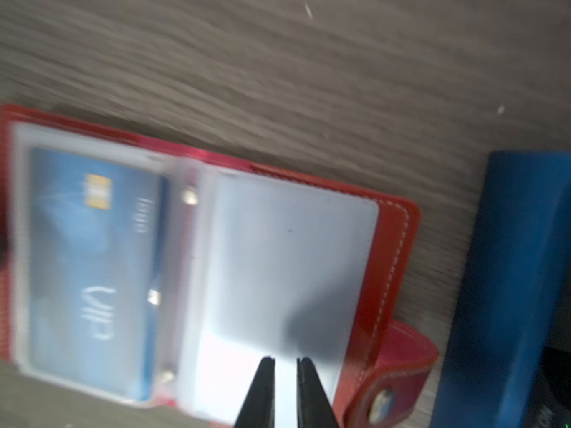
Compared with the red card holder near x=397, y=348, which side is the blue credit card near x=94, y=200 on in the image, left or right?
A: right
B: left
B
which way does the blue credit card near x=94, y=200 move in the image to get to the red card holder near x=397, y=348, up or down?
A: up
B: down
B
